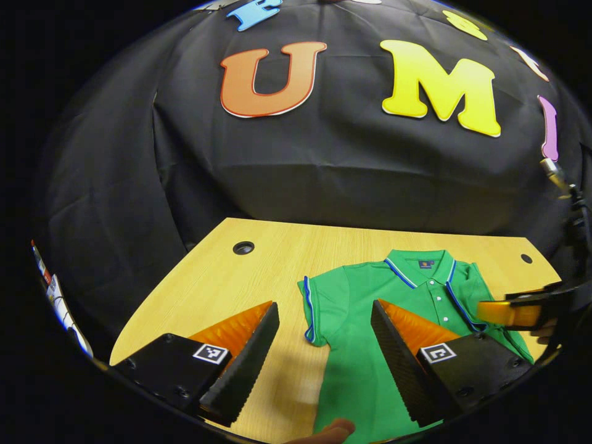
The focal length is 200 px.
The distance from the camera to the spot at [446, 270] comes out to 12.1 inches.
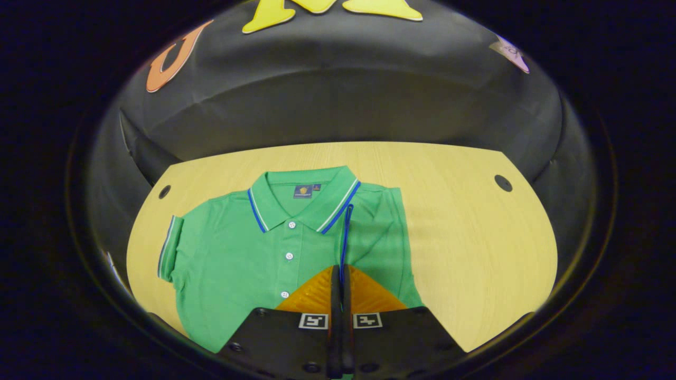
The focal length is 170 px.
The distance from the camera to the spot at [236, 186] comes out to 11.2 inches.
